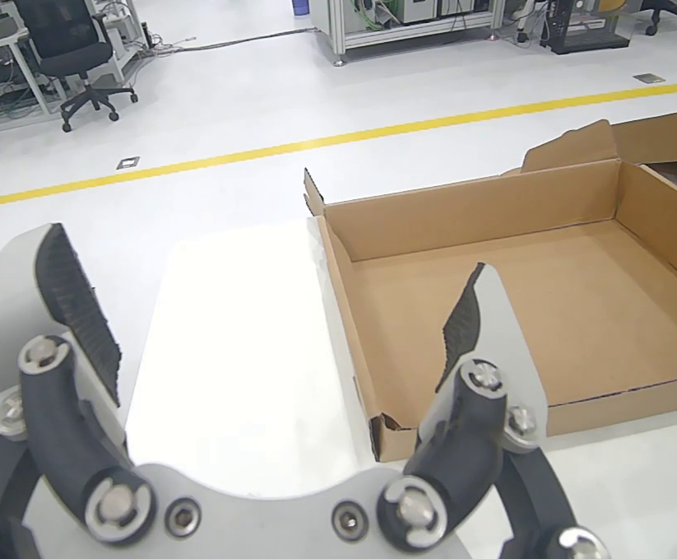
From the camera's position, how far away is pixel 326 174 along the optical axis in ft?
6.005

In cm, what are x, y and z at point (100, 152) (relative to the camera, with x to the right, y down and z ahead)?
(-146.4, -78.2, 216.6)

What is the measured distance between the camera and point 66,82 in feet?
9.164

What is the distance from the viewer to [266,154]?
6.546ft

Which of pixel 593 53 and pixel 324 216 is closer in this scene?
pixel 324 216

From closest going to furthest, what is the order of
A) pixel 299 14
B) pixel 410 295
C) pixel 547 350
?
1. pixel 547 350
2. pixel 410 295
3. pixel 299 14

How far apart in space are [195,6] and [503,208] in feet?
19.400

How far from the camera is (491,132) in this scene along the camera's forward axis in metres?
1.995

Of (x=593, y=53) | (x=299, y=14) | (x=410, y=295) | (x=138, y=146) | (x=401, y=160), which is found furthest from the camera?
(x=299, y=14)

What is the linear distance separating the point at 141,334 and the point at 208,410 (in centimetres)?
105.1

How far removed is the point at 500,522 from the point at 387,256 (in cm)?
24.8

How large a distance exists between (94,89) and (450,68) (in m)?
2.544

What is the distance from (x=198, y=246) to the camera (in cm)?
46.7

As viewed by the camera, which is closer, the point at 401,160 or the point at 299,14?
the point at 401,160

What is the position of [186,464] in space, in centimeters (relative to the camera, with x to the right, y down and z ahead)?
(-11.3, 14.0, 28.9)

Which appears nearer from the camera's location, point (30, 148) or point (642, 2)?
point (30, 148)

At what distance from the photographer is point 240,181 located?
1827mm

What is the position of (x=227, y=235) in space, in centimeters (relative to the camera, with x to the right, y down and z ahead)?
(-13.9, -5.4, 48.1)

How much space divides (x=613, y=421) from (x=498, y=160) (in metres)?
1.731

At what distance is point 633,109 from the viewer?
2088 millimetres

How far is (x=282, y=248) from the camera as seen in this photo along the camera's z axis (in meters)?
0.465

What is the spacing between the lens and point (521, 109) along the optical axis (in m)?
2.145

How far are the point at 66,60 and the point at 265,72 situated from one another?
1.442 metres
